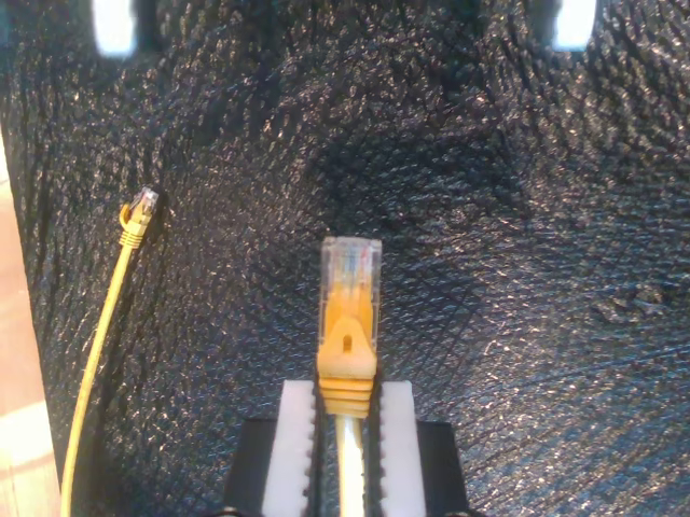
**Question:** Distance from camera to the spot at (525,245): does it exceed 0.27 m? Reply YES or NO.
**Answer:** YES

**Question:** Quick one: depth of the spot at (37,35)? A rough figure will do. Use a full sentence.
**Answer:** From the viewpoint of this photo, the spot at (37,35) is 0.42 m away.

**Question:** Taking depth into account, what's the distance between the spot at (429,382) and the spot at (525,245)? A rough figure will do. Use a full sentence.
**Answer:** The distance separating the spot at (429,382) and the spot at (525,245) is roughly 0.10 m.

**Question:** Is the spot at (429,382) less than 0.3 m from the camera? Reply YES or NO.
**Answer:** NO

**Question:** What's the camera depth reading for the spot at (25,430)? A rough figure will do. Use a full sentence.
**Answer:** The camera depth at the spot at (25,430) is 0.44 m.

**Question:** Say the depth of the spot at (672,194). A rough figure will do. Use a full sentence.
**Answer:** From where the picture was taken, the spot at (672,194) is about 0.37 m away.

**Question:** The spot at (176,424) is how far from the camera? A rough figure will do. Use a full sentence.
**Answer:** The spot at (176,424) sits 0.41 m from the camera.

